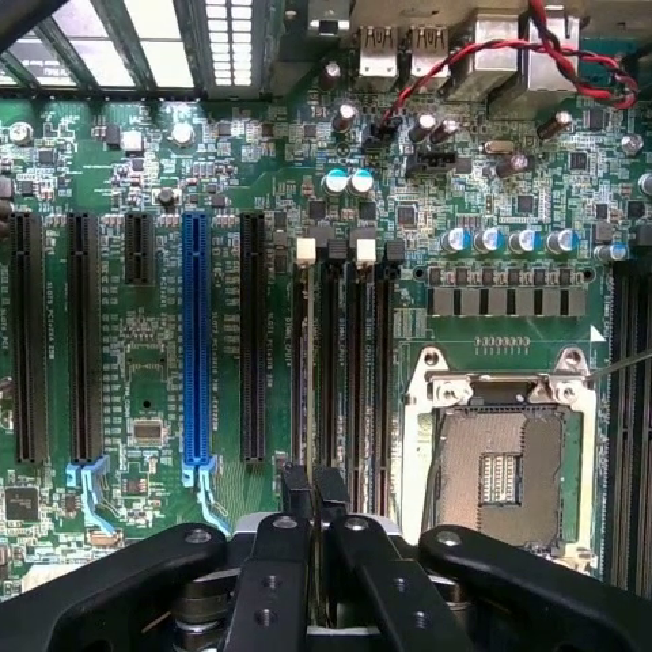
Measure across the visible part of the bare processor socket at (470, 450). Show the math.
Real span ≈ 7.7 cm
Edges: (404, 447), (594, 458)
Apparent span = √((594 - 404)² + (458 - 447)²) = 190 px
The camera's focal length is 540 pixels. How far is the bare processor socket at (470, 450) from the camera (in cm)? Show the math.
Distance from the camera = focal length · real span / apparent span = 540 · 7.7 / 190 = 21.9 cm
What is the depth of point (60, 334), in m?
0.198
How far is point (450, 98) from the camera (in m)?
0.197
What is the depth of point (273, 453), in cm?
20.4
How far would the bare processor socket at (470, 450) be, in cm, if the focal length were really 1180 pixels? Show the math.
Distance from the camera = focal length · real span / apparent span = 1180 · 7.7 / 190 = 47.8 cm
